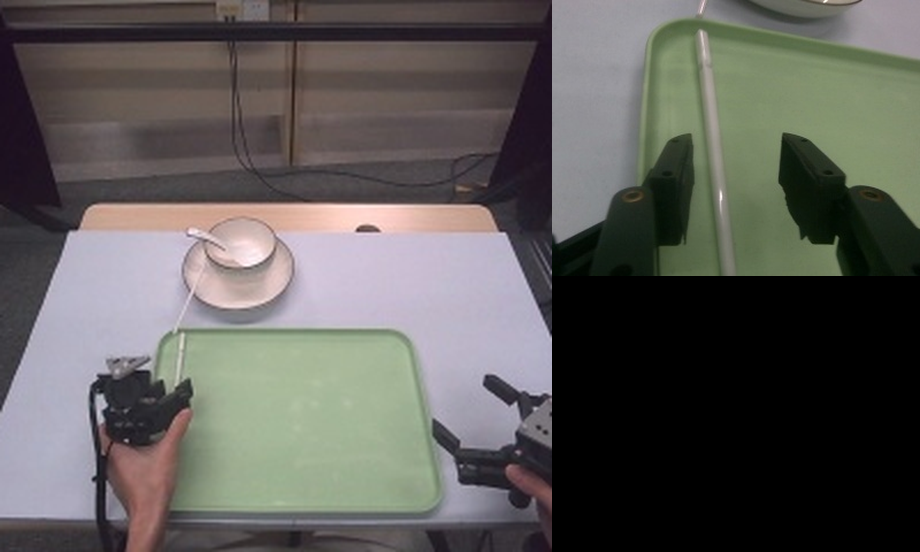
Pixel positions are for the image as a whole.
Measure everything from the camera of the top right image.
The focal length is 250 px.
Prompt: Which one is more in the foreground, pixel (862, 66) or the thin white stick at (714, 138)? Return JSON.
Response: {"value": "thin white stick at (714, 138)"}

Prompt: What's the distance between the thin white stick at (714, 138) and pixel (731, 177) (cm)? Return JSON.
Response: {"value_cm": 2.2}

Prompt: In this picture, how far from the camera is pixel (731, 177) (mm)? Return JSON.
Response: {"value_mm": 125}

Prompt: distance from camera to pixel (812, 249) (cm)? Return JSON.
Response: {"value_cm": 12.2}

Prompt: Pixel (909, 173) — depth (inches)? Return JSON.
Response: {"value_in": 6.8}

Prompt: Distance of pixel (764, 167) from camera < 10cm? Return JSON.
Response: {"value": false}

